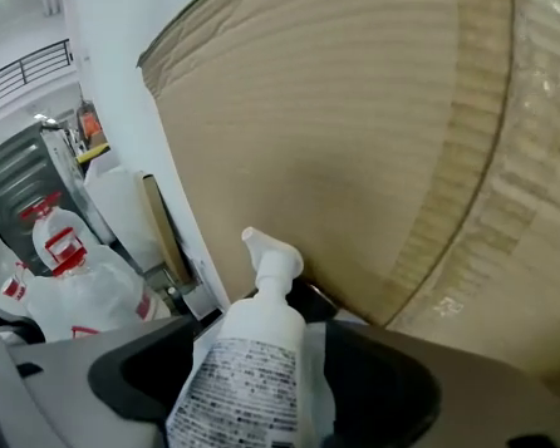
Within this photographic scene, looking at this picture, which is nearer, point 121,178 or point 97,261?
point 97,261

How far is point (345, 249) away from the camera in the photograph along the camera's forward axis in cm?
10.5

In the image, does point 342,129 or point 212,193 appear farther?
point 212,193

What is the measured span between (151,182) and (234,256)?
0.47m

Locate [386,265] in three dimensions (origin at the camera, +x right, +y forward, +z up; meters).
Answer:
(0.054, 0.090, -0.021)

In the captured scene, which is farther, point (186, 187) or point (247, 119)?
point (186, 187)

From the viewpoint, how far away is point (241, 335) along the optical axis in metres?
0.07

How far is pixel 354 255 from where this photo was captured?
103 millimetres

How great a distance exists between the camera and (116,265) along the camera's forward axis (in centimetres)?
46.0

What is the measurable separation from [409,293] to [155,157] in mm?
513

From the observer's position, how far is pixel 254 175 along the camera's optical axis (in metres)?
0.13

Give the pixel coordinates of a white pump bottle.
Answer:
(240, 414)

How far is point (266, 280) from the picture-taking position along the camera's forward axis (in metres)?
0.10

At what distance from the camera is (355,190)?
84 mm

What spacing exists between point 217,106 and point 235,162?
43 millimetres

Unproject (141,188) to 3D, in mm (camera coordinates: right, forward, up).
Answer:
(-476, 554, 126)

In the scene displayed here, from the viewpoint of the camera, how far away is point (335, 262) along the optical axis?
11.6cm

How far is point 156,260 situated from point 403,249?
3.416 feet
